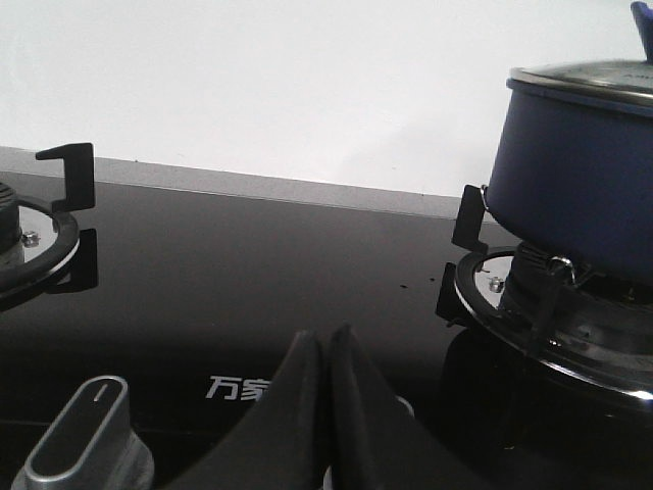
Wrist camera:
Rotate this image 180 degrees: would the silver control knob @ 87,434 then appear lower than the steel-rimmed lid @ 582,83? no
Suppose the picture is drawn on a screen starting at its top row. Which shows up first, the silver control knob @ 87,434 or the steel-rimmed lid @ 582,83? the steel-rimmed lid
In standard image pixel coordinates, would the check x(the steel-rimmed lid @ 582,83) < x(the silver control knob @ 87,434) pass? no
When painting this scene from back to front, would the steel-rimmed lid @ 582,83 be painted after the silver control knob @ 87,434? no
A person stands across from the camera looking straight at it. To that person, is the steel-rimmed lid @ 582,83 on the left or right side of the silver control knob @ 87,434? left
